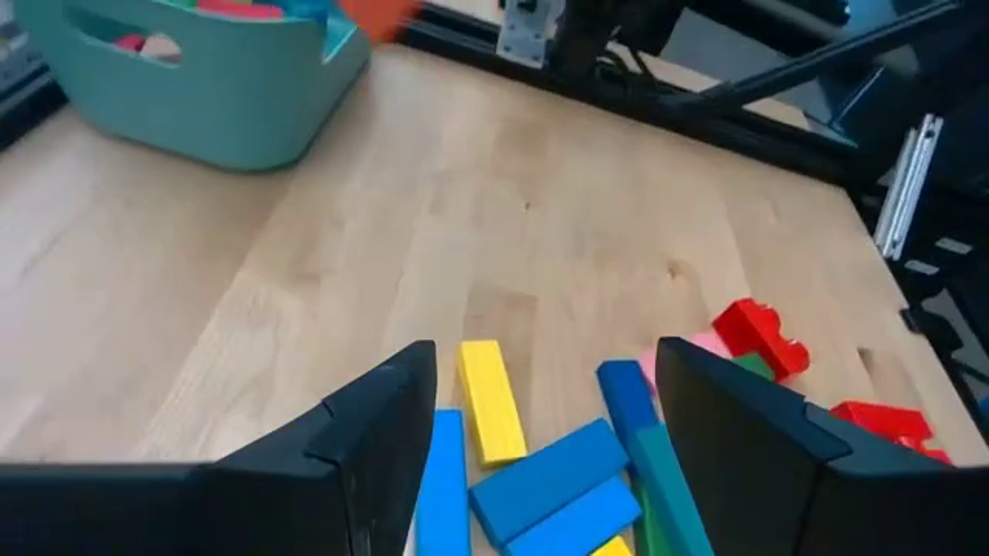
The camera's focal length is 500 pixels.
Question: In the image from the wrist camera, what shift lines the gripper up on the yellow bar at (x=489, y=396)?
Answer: Jog 0.016 meters left and 0.100 meters down.

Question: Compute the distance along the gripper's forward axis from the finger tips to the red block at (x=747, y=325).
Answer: Still 0.227 meters.

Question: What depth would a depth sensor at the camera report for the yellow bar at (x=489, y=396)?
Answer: 0.280 meters from the camera.

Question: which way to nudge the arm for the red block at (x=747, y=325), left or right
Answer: Confirmed: right.

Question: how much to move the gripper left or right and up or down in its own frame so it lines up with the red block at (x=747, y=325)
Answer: Go 0.166 meters right and 0.094 meters down.

